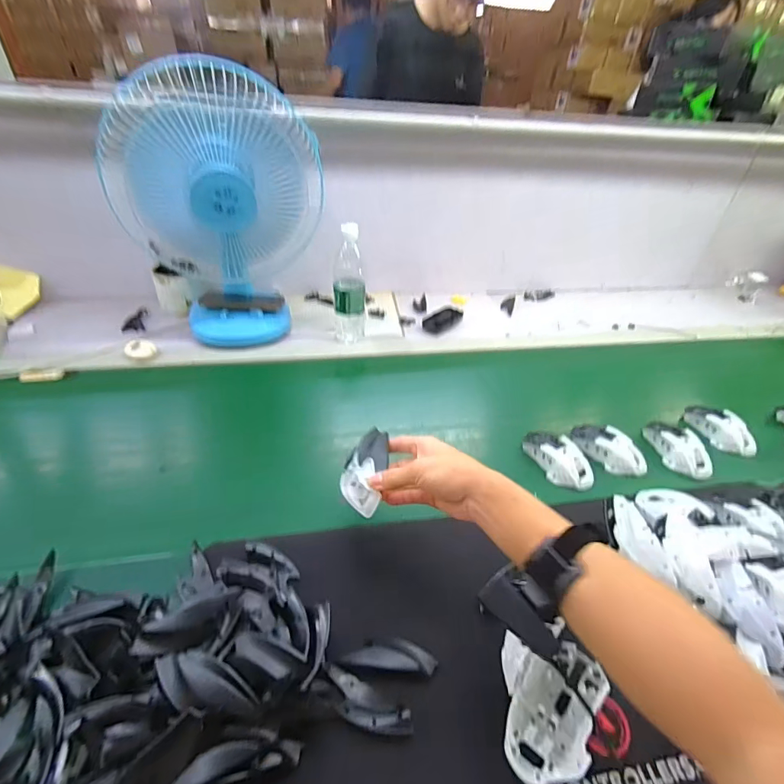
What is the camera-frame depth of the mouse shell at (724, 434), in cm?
72.2
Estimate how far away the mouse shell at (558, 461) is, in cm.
64.6
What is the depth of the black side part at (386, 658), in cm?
42.2
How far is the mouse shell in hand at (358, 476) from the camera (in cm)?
47.7
